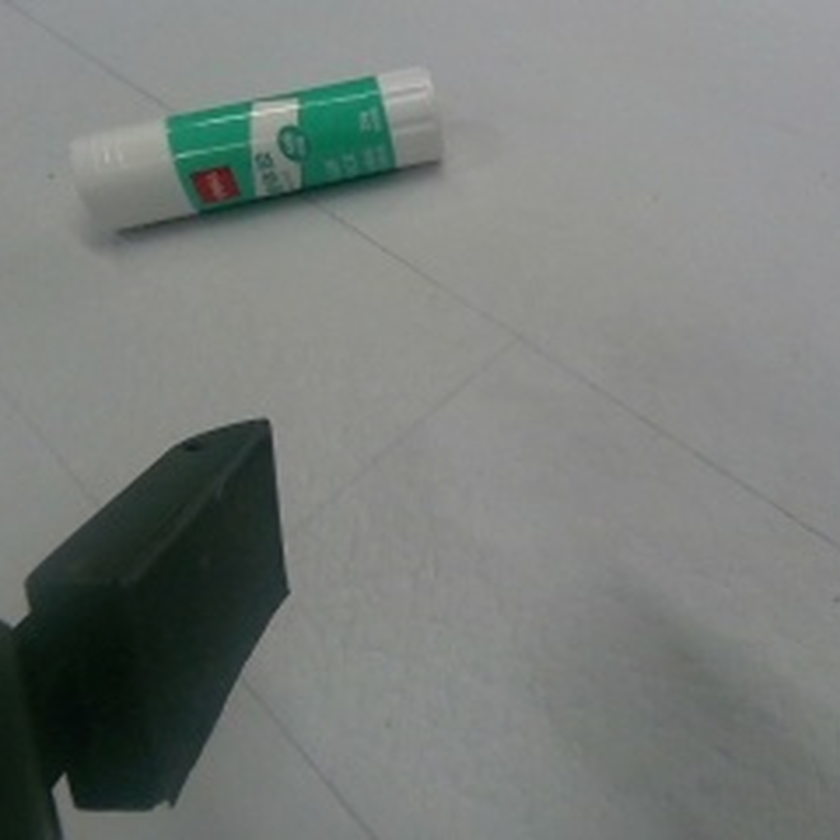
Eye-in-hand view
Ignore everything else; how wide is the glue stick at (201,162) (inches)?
0.9 inches
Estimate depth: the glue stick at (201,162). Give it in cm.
19.8 centimeters
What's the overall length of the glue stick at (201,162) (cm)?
9.5 centimeters
